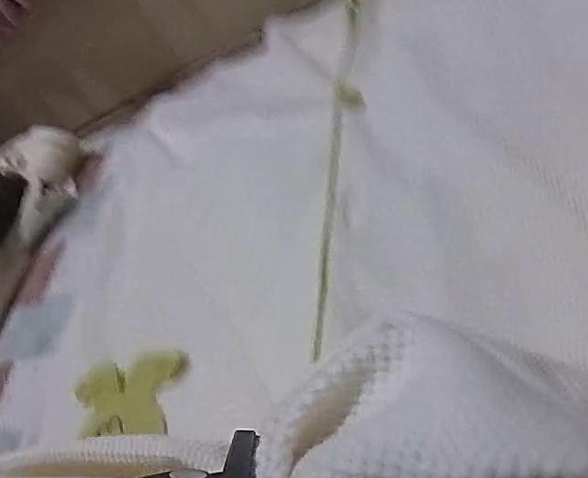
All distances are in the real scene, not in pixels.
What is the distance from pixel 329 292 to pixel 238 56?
0.356 metres

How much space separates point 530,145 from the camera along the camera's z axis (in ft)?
1.019

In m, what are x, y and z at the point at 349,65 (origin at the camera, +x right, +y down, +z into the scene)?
(0.039, -0.123, 0.463)

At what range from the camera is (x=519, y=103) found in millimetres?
333

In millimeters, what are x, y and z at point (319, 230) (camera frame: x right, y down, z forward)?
(14, -5, 374)

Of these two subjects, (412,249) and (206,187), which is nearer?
(412,249)

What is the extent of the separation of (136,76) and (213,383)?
46.8 cm

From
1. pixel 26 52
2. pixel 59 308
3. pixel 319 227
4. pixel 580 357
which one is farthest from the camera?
pixel 26 52

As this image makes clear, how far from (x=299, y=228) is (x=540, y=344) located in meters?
0.175

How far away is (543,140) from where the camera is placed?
0.307 meters

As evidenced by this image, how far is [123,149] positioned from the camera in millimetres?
669

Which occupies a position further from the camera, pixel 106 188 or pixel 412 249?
pixel 106 188

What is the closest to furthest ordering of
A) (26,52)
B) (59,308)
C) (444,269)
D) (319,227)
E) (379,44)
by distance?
(444,269), (319,227), (379,44), (59,308), (26,52)

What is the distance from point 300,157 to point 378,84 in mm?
69

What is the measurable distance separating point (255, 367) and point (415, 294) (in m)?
0.097

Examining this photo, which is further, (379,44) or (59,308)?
(59,308)

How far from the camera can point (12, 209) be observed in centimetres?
64.9

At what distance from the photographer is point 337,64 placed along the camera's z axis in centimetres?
47.6

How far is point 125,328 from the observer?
447 millimetres

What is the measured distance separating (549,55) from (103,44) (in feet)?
1.661

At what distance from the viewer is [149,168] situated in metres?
0.574

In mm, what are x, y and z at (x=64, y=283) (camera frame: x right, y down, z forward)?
(-205, 38, 577)

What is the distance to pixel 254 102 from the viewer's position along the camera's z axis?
524 mm
